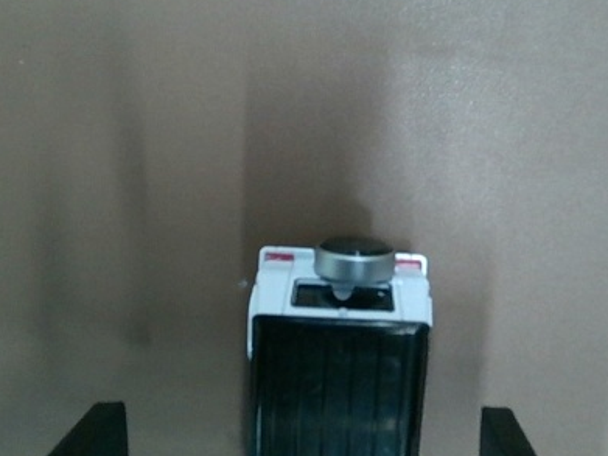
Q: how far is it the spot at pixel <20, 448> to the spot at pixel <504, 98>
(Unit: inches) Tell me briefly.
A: I get 7.7 in.
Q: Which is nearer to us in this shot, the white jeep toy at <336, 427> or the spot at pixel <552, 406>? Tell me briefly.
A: The white jeep toy at <336, 427> is in front.
